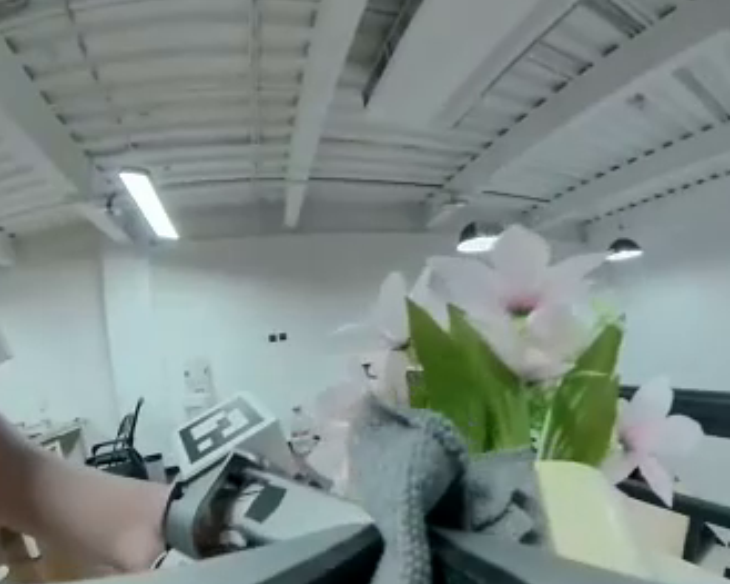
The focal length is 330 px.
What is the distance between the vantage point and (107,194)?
3.017 m

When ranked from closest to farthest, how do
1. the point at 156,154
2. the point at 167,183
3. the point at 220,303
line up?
the point at 156,154 → the point at 167,183 → the point at 220,303

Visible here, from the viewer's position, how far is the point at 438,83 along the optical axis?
1993 millimetres

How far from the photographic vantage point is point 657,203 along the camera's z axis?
172.80 inches

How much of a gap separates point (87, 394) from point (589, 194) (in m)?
6.931

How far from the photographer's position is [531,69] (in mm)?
2250

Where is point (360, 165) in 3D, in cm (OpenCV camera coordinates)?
(-6.1, -137.8, 366.5)

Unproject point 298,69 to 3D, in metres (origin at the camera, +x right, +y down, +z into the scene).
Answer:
(-0.477, -1.551, 2.220)

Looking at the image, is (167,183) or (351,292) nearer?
(167,183)

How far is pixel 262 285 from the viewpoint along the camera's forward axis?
13.565 ft

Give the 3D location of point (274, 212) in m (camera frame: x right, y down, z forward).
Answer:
(-1.142, -1.019, 4.266)

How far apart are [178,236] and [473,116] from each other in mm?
2948

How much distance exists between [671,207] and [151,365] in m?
7.671

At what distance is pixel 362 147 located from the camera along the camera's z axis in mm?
3336

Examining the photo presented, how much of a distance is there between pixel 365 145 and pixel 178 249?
2.461m

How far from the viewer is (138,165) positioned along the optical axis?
2896mm

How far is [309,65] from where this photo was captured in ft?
6.845

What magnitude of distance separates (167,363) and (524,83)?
4.532m

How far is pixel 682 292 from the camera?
13.229ft

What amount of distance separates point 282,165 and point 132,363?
274.6cm

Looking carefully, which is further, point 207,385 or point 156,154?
point 207,385

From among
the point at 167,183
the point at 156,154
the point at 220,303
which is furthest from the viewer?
the point at 220,303

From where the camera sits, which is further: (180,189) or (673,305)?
(673,305)
